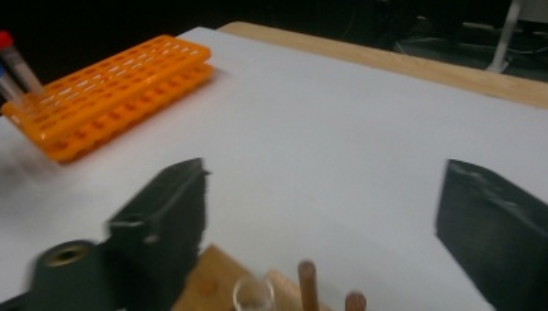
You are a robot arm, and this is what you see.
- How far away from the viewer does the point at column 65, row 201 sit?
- 33.9 cm.
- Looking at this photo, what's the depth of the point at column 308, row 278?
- 16.5 cm.
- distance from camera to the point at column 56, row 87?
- 44.0 cm.
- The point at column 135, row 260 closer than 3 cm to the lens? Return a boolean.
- False
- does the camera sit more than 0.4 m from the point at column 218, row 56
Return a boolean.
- True
